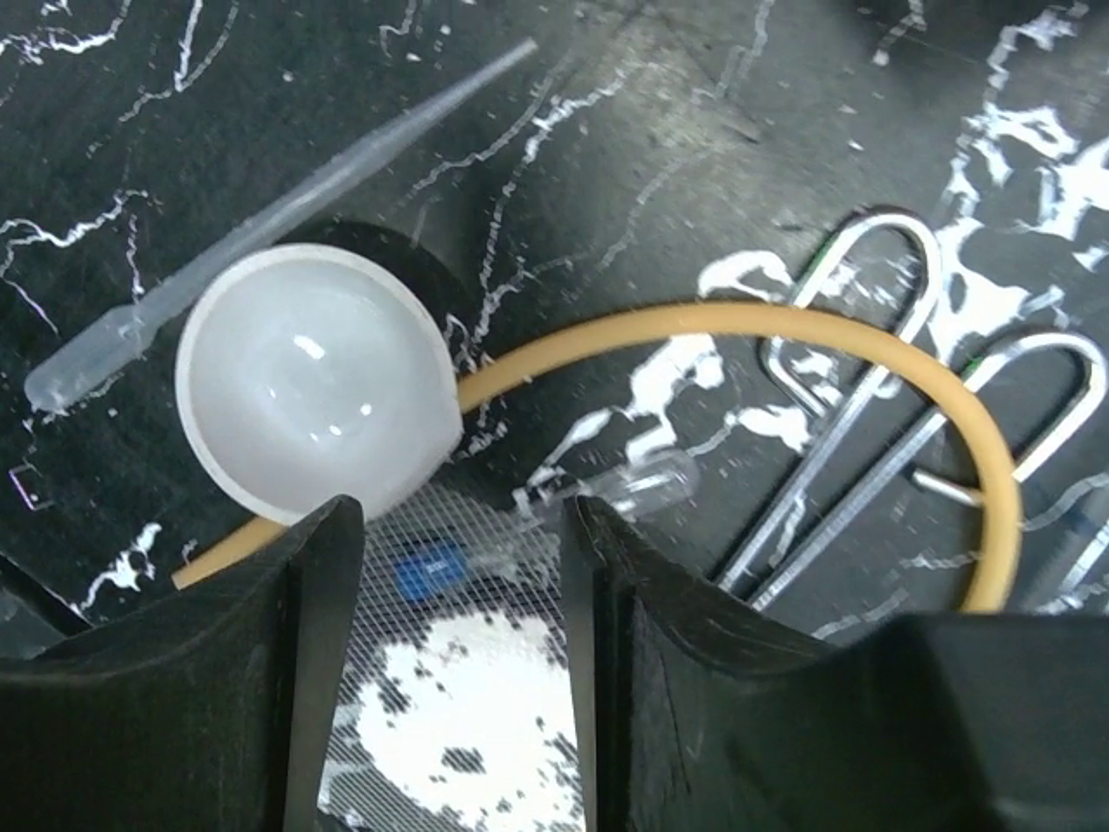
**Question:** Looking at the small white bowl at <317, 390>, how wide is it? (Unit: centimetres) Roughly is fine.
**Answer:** The small white bowl at <317, 390> is approximately 6 centimetres in width.

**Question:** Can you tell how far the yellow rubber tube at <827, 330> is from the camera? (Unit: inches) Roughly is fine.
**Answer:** Relative to the camera, the yellow rubber tube at <827, 330> sits at a depth of 7 inches.

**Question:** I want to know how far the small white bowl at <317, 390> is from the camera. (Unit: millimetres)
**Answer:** The z-distance from the camera to the small white bowl at <317, 390> is 181 millimetres.

